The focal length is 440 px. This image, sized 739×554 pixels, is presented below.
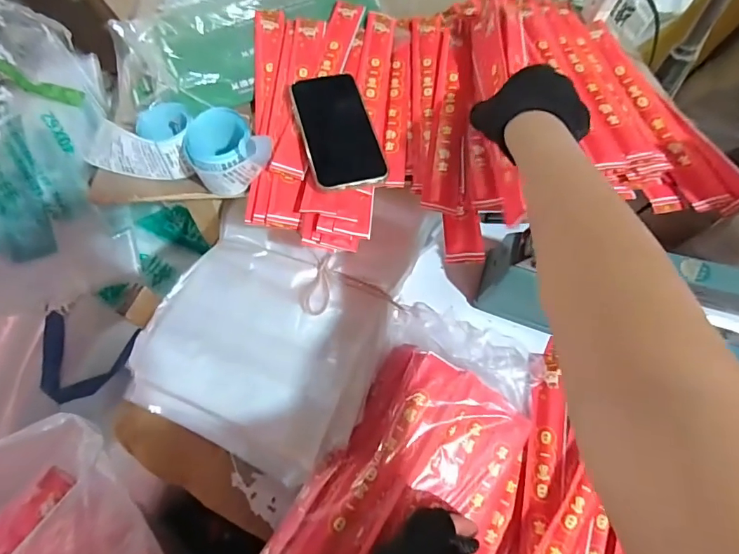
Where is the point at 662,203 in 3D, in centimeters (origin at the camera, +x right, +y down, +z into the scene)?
(29.2, -7.4, 46.4)

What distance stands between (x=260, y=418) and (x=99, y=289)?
0.41m

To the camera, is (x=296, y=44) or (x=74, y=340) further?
(x=74, y=340)

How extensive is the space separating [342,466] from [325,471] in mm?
19

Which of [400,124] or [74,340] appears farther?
[74,340]

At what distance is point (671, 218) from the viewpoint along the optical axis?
528mm

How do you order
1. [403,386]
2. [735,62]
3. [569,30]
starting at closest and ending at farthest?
1. [403,386]
2. [569,30]
3. [735,62]

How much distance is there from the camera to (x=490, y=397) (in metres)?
0.45

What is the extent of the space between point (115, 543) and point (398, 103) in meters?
0.51

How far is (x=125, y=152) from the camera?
1.409 feet

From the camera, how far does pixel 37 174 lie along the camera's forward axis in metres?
0.65

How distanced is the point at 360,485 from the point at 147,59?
49.9cm

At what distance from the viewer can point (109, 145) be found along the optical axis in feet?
1.42

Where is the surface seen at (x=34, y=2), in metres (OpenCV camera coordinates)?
(-1.105, -0.906, 1.370)

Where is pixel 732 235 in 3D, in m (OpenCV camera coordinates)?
(0.360, -0.042, 0.468)

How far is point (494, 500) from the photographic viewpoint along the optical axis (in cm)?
44.0

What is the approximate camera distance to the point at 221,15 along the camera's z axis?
53.2cm

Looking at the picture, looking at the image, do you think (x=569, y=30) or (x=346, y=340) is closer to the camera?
(x=346, y=340)

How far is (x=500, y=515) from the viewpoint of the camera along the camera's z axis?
1.446 ft

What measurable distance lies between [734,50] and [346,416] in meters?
1.12

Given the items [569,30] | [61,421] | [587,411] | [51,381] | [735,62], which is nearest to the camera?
[587,411]

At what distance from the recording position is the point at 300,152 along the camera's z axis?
441 millimetres

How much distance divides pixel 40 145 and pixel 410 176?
0.61 metres
